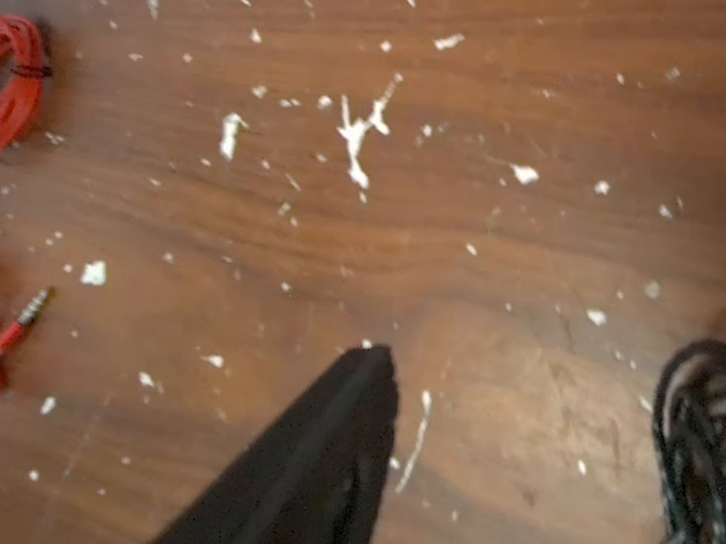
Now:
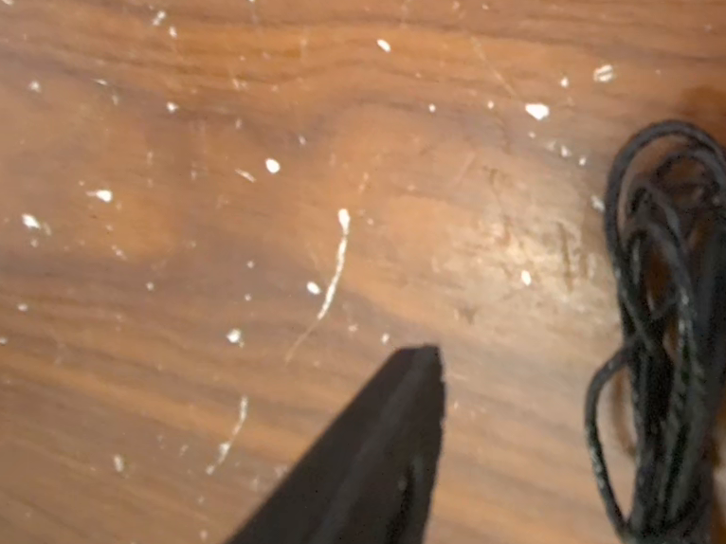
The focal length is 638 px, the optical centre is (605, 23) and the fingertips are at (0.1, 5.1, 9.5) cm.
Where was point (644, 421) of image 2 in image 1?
out of view
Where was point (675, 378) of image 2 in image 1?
out of view
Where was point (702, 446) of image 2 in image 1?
out of view
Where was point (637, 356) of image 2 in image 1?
out of view
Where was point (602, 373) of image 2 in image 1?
out of view
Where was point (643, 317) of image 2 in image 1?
[683, 516]
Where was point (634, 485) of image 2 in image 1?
out of view
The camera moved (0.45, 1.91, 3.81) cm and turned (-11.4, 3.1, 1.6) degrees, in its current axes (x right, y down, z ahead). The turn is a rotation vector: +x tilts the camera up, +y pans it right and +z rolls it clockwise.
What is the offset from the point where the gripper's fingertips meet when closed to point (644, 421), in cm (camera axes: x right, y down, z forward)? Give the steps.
Match in image 1: out of view, so can't triangulate
Depth by eye ≈ 10.8 cm
Right of the camera ≈ 0.6 cm
Down from the camera ≈ 6.3 cm
Offset = (right, down, depth) − fingertips = (0.6, 6.3, 10.8) − (0.1, 5.1, 9.5) = (0.5, 1.2, 1.3) cm
Between the fingers? maybe
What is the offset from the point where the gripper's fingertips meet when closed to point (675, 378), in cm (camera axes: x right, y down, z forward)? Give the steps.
Match in image 1: out of view, so can't triangulate
Depth by eye ≈ 10.5 cm
Right of the camera ≈ 1.1 cm
Down from the camera ≈ 5.5 cm
Offset = (right, down, depth) − fingertips = (1.1, 5.5, 10.5) − (0.1, 5.1, 9.5) = (1.0, 0.4, 1.0) cm
Between the fingers? maybe
